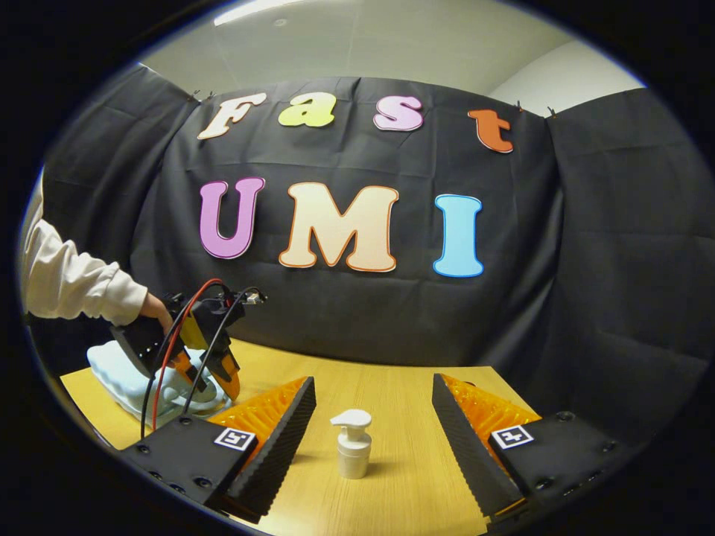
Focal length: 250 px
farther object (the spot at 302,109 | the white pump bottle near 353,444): the spot at 302,109
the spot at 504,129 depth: 77.5 centimetres
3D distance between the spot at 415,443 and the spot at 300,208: 80.8 centimetres
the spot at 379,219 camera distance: 74.3 centimetres
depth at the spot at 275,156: 75.6 centimetres
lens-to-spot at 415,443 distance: 35.6 centimetres
